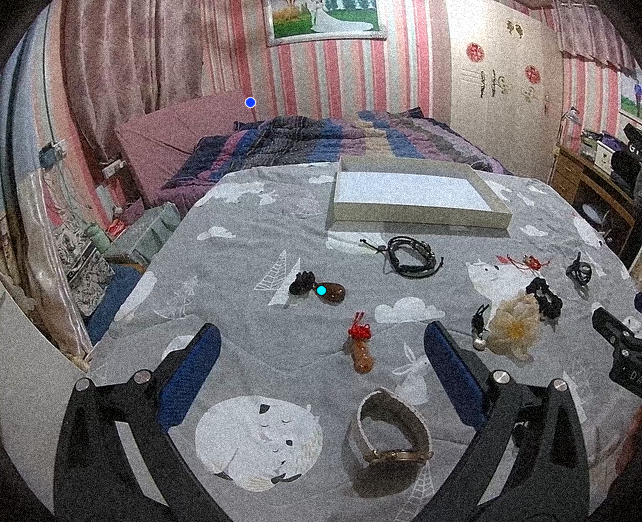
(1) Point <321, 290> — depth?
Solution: 29.4 cm
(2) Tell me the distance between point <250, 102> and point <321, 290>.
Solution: 315.6 cm
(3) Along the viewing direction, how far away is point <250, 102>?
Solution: 260.8 cm
